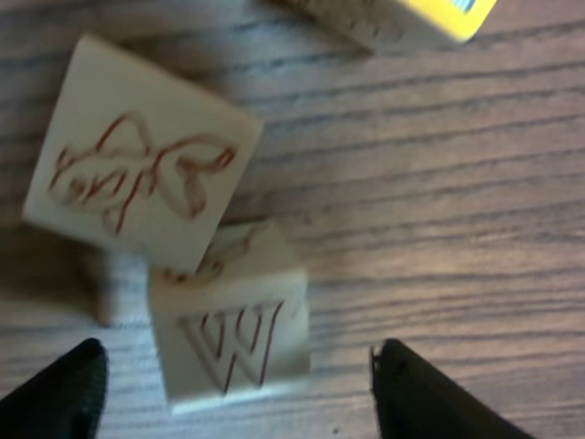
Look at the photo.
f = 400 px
Is it an upward or downward move in the gripper's image to point at the goldfish block at <149, 146>? Tell me briefly.
Up in the wrist-cam view.
What direction, left or right, puts the gripper in line with the goldfish block at <149, 146>? Answer in a sentence.
It's left for the goldfish block at <149, 146>.
